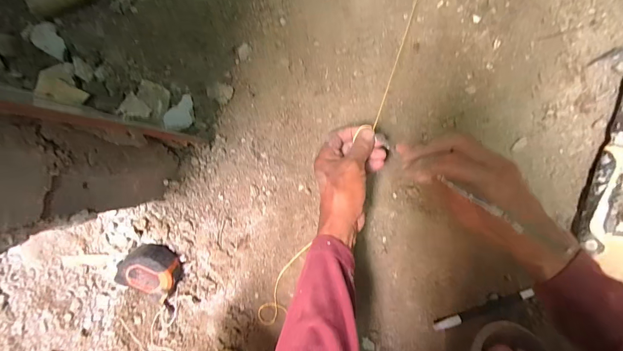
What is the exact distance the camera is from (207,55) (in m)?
0.542

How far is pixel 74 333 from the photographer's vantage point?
60.2 cm

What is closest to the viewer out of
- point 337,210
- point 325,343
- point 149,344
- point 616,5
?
point 325,343

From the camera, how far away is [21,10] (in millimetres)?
607

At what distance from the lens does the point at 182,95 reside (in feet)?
1.761

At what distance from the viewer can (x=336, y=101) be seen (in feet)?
1.660

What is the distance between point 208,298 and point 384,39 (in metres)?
0.497

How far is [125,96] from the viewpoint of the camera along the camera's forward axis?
0.559m

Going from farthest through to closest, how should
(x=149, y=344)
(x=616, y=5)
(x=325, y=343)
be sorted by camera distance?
1. (x=149, y=344)
2. (x=616, y=5)
3. (x=325, y=343)

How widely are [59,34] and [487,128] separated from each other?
0.741m

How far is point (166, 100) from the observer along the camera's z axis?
53.7 centimetres

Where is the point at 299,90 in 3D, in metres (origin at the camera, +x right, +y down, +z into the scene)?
(-0.020, -0.137, 0.517)

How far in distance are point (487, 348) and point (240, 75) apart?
53.0 centimetres

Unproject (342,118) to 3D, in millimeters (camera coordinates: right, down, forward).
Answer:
(48, -90, 505)

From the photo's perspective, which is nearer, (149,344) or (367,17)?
(367,17)

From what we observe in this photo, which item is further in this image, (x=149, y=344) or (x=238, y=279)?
(x=149, y=344)

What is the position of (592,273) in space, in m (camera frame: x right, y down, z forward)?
(0.236, 0.082, 0.269)

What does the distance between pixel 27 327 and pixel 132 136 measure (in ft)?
1.858

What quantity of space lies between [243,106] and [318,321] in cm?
35.9

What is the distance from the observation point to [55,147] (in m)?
0.291

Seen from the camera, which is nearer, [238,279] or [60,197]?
[60,197]

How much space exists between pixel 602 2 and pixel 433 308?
49.0cm

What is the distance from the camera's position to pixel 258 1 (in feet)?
1.702
